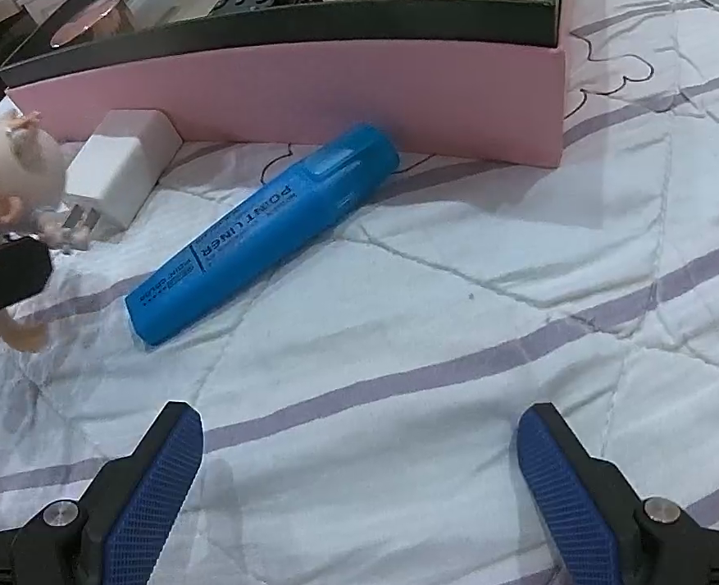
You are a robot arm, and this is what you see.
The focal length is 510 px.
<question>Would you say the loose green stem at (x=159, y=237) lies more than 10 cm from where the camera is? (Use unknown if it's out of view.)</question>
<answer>unknown</answer>
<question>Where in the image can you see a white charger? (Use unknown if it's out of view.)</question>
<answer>(x=120, y=171)</answer>
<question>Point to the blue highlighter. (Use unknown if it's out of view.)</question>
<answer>(x=264, y=232)</answer>
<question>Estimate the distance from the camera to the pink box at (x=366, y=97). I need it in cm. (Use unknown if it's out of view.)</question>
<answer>15.6</answer>
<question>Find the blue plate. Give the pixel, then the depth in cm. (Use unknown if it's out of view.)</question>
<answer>unknown</answer>
